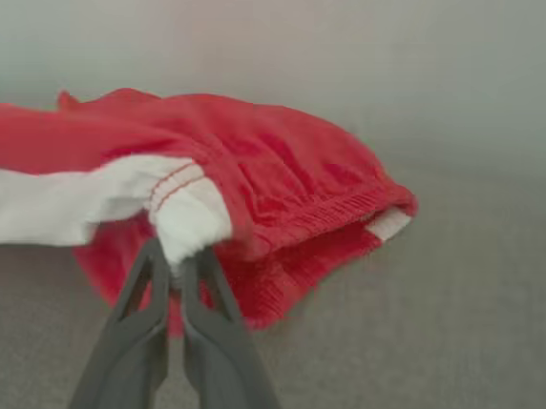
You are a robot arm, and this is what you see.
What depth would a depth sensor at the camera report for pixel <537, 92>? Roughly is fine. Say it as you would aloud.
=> thirty-four centimetres
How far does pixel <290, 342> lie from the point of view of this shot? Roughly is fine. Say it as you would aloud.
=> twenty-two centimetres
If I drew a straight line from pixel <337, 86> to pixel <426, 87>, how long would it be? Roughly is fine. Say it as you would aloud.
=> six centimetres
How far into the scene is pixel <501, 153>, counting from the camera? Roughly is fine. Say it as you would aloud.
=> thirty-eight centimetres
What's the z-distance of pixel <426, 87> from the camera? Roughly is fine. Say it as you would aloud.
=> thirty-six centimetres
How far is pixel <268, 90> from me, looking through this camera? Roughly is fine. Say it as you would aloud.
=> forty-one centimetres
